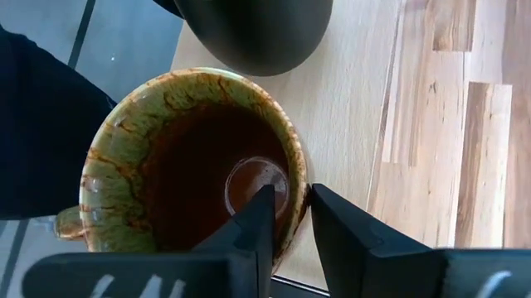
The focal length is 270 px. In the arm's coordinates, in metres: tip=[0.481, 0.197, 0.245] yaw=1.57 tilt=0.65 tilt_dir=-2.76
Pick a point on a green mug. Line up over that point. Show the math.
Green mug: pixel (109, 223)
Going straight down, the gripper lands at: (295, 195)
Gap right in the image: about -0.085 m
Gap up in the image: about -0.011 m
Image right, in the arm's axes = (cos(yaw), sin(yaw)) = (cos(1.57), sin(1.57)) = (0.001, 1.000)
Image up, in the arm's axes = (-sin(yaw), cos(yaw)) = (-1.000, 0.001)
Move = gap right * image right + gap up * image up = -0.085 * (0.001, 1.000) + (-0.011) * (-1.000, 0.001) = (0.011, -0.085) m
New position = tip + move = (0.481, 0.197) + (0.011, -0.085) = (0.492, 0.112) m
Distance to move = sqrt(0.011^2 + (-0.085)^2) = 0.086 m
Lined up before moving (within 0.02 m)? 0.086 >= 0.02, so no
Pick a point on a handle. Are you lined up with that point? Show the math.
Handle: pixel (69, 230)
Going straight down, the gripper lands at: (295, 195)
Gap right in the image: about -0.103 m
Gap up in the image: about -0.015 m
Image right, in the arm's axes = (cos(yaw), sin(yaw)) = (cos(1.57), sin(1.57)) = (0.001, 1.000)
Image up, in the arm's axes = (-sin(yaw), cos(yaw)) = (-1.000, 0.001)
Move = gap right * image right + gap up * image up = -0.103 * (0.001, 1.000) + (-0.015) * (-1.000, 0.001) = (0.015, -0.103) m
New position = tip + move = (0.481, 0.197) + (0.015, -0.103) = (0.496, 0.094) m
Distance to move = sqrt(0.015^2 + (-0.103)^2) = 0.104 m
Lined up (within 0.02 m)? 0.104 >= 0.02, so no
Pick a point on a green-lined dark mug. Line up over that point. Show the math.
Green-lined dark mug: pixel (196, 143)
Going straight down, the gripper lands at: (295, 195)
Gap right in the image: about -0.063 m
Gap up in the image: about 0.033 m
Image right, in the arm's axes = (cos(yaw), sin(yaw)) = (cos(1.57), sin(1.57)) = (0.001, 1.000)
Image up, in the arm's axes = (-sin(yaw), cos(yaw)) = (-1.000, 0.001)
Move = gap right * image right + gap up * image up = -0.063 * (0.001, 1.000) + 0.033 * (-1.000, 0.001) = (-0.033, -0.063) m
New position = tip + move = (0.481, 0.197) + (-0.033, -0.063) = (0.448, 0.134) m
Distance to move = sqrt((-0.033)^2 + (-0.063)^2) = 0.071 m
Lined up before moving (within 0.02 m)? 0.071 >= 0.02, so no
